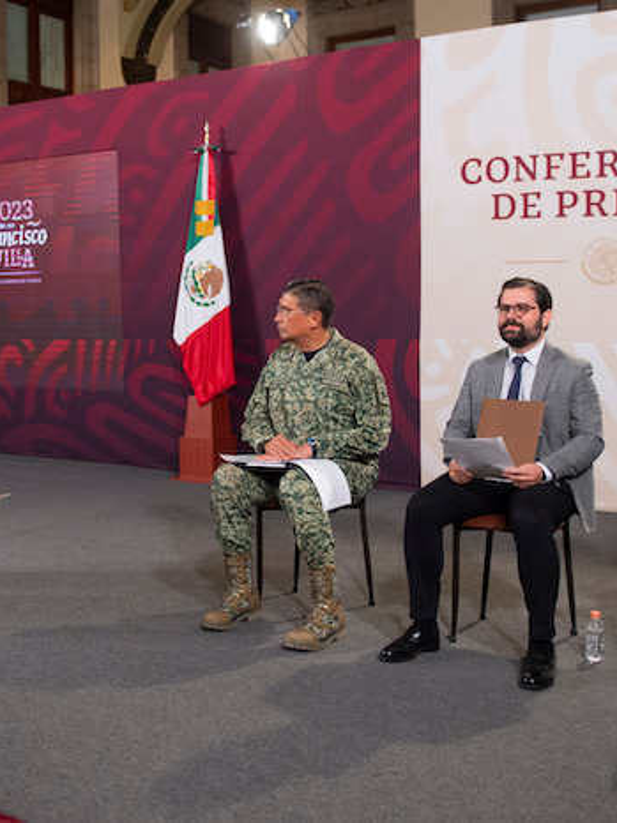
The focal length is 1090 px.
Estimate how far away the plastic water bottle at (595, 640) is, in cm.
307.2
